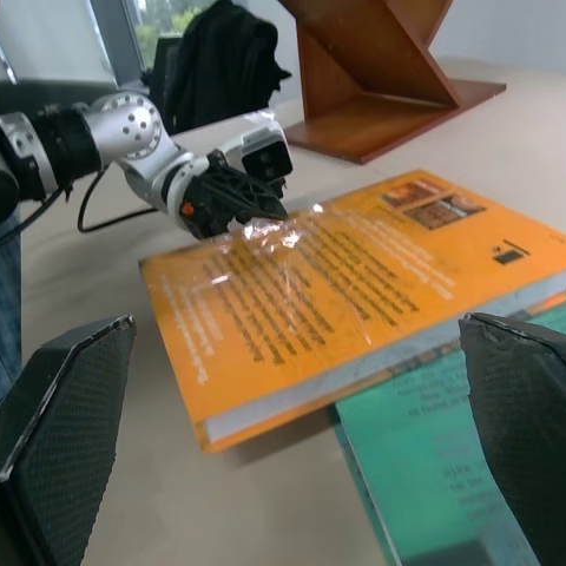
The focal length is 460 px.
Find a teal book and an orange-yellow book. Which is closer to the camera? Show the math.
Teal book: at (439, 512), depth ≈ 18.2 cm
Orange-yellow book: at (281, 315), depth ≈ 24.9 cm
Depths: 18.2 < 24.9
Closer to the camera: teal book
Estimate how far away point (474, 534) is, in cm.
17.4
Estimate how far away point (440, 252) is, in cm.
26.7
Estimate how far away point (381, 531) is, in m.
0.208
